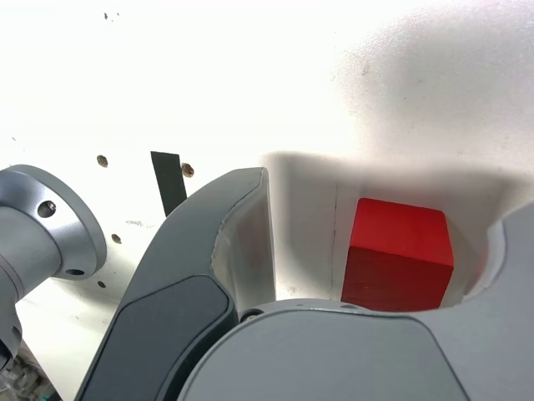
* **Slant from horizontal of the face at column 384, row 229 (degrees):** 88 degrees
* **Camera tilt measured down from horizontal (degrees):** 54 degrees
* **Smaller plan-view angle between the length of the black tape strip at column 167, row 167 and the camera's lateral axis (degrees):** 86 degrees
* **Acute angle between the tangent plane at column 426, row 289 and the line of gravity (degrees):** 85 degrees
